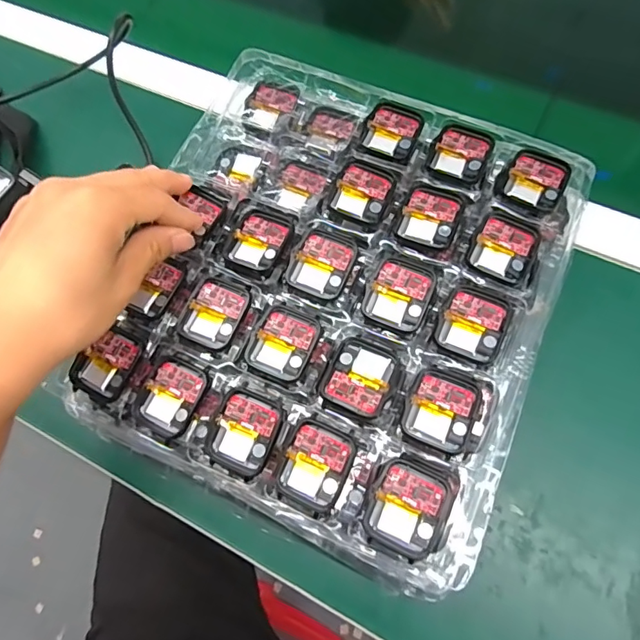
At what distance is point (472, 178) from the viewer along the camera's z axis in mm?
319

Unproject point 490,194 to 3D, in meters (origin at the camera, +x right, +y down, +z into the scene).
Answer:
(0.109, -0.080, 0.314)

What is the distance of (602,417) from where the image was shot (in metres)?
0.325

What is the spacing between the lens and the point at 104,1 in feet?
4.123

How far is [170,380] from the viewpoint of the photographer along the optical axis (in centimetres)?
29.3

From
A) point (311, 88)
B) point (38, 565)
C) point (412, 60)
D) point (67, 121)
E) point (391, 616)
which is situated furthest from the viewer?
point (412, 60)

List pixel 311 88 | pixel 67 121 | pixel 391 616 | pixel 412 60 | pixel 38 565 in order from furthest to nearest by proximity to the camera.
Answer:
pixel 412 60
pixel 38 565
pixel 67 121
pixel 311 88
pixel 391 616

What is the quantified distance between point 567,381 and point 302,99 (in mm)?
276

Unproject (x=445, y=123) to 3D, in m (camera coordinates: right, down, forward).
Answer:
(0.086, -0.134, 0.335)

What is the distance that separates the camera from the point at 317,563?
0.997ft

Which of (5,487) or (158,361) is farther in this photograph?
(5,487)

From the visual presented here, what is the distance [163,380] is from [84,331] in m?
0.060

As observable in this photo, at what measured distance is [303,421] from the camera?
10.75 inches

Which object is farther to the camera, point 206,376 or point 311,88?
point 311,88

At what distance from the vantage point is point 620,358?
33.2 centimetres

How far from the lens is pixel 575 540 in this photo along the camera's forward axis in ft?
0.980

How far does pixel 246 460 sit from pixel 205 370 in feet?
0.192

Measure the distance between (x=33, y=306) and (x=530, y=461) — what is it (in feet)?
0.993

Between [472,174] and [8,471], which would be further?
[8,471]

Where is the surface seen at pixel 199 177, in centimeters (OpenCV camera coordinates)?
(-8.6, -10.1, 34.7)

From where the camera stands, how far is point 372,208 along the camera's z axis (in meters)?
0.314

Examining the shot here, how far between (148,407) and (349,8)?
109.0 cm

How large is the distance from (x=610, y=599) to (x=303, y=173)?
0.329 meters
